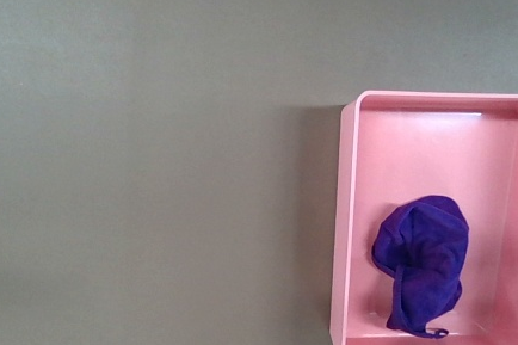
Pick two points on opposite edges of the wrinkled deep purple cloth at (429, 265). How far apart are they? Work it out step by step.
Physical size: about 10.4 cm
Edge pixels: (373, 258), (460, 270)
Size in the image = sqrt((460 - 373)^2 + (270 - 258)^2) = 88 px
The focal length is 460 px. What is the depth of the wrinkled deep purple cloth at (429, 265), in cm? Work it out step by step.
Depth = focal length * physical size / size in the image = 460 * 10.4 / 88 = 54.4 cm
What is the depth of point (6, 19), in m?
0.51
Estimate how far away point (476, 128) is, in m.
0.56
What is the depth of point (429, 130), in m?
0.56
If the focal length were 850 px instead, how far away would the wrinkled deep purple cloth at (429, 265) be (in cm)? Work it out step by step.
Depth = focal length * physical size / size in the image = 850 * 10.4 / 88 = 100.5 cm
